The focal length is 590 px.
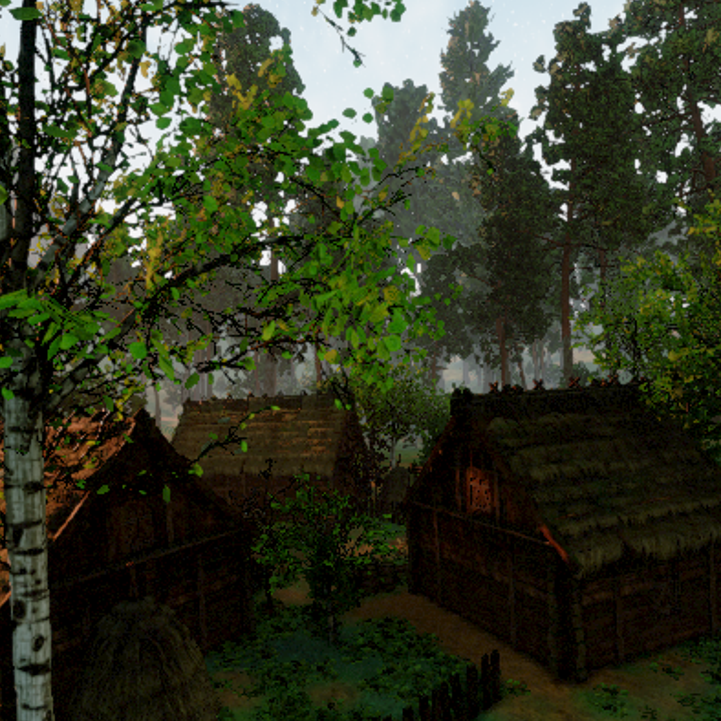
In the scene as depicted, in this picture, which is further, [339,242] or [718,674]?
[718,674]

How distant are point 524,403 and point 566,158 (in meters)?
50.0

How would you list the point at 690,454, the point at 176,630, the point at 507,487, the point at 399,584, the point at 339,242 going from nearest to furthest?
1. the point at 339,242
2. the point at 176,630
3. the point at 507,487
4. the point at 690,454
5. the point at 399,584

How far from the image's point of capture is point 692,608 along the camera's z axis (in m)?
18.5

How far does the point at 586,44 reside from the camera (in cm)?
6261

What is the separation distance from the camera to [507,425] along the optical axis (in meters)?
19.3

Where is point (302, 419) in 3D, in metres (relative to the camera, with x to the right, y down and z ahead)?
(-3.96, 4.10, 38.80)

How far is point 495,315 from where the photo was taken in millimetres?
68944

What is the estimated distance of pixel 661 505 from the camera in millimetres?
18406

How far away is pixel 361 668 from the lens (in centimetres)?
1698

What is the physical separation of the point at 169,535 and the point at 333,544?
17.9 feet

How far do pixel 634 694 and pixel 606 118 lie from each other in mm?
59952

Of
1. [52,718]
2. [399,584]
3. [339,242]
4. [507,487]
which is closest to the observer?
[339,242]

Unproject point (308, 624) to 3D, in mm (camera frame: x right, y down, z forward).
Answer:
(-1882, 9422, 20078)

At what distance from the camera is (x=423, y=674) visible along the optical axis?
643 inches

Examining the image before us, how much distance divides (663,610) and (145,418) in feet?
54.0

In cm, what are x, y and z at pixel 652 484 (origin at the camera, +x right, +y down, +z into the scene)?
(924, 403, 1932)

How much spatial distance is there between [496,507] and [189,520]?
32.9 ft

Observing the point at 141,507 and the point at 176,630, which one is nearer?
the point at 176,630

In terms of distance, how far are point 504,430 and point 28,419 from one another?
1453 cm

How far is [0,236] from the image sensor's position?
8.30m

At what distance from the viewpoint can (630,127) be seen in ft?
217
